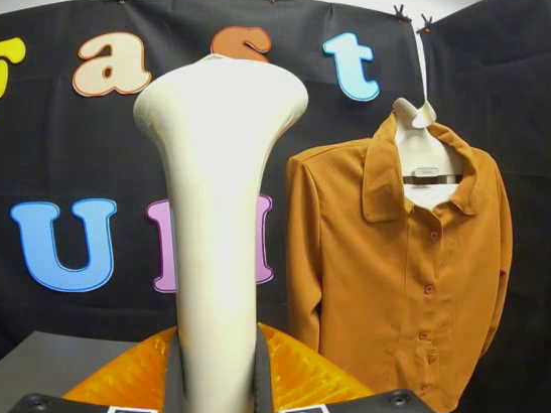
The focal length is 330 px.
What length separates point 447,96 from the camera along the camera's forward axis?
1137 millimetres

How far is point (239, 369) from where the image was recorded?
0.362 feet

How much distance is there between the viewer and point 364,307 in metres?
0.453

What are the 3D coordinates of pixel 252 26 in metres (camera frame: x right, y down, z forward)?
(-0.054, -0.682, 0.945)

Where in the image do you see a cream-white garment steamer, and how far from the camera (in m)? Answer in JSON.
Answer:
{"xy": [220, 212], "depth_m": 0.126}

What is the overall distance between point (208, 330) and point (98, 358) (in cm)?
54.7

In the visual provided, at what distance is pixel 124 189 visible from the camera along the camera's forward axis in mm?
848

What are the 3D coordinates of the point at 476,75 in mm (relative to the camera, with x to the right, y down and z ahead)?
(780, -528, 971)

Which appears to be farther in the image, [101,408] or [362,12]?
[362,12]

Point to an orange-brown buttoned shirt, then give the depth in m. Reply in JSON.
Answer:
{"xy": [400, 262], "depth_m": 0.467}

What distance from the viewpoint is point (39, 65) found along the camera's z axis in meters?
0.707

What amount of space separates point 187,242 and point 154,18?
1.052 meters

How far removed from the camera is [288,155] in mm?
1000

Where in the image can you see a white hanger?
[423,151]

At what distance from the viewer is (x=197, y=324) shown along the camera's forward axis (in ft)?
0.379

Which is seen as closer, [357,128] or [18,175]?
[18,175]

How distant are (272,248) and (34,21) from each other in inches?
44.95

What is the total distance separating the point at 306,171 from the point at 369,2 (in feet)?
3.991

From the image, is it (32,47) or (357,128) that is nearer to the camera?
(32,47)

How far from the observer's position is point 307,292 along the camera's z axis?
0.435 meters
